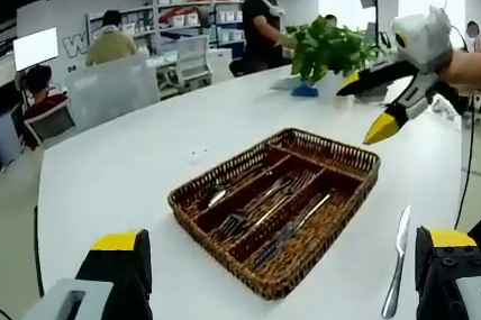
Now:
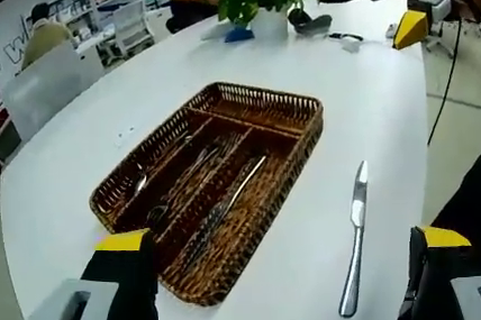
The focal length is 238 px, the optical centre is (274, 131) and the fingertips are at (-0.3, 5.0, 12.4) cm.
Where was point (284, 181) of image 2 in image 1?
[348, 212]
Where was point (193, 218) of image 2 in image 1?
[268, 229]
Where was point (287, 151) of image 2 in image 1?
[351, 191]
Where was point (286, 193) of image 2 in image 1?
[347, 222]
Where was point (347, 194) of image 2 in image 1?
[393, 229]
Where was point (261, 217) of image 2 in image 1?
[328, 236]
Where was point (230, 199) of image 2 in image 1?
[301, 220]
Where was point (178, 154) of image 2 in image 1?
[258, 179]
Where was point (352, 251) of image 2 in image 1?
[395, 270]
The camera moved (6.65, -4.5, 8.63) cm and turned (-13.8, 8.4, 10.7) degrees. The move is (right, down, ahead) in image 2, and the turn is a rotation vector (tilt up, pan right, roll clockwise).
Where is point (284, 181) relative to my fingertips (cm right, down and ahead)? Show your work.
Match in image 1: (348, 212)
Lens distortion: too large to triangulate
Depth by eye: about 30.3 cm
Right of the camera = (x - centre x) * depth / focal length = (284 - 274) * 30.3 / 238 = 1.3 cm
Down from the camera = (y - centre y) * depth / focal length = (181 - 131) * 30.3 / 238 = 6.4 cm
Offset = (right, down, depth) - fingertips = (1.3, 6.4, 30.3) - (-0.3, 5.0, 12.4) = (1.6, 1.4, 17.9) cm
Between the fingers? no
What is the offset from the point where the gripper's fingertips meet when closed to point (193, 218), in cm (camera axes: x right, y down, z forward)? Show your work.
Match in image 1: (268, 229)
Lens distortion: too large to triangulate
Depth by eye: about 28.4 cm
Right of the camera: about -10.6 cm
Down from the camera: about 11.3 cm
Offset = (right, down, depth) - fingertips = (-10.6, 11.3, 28.4) - (-0.3, 5.0, 12.4) = (-10.3, 6.3, 16.0) cm
Between the fingers? no
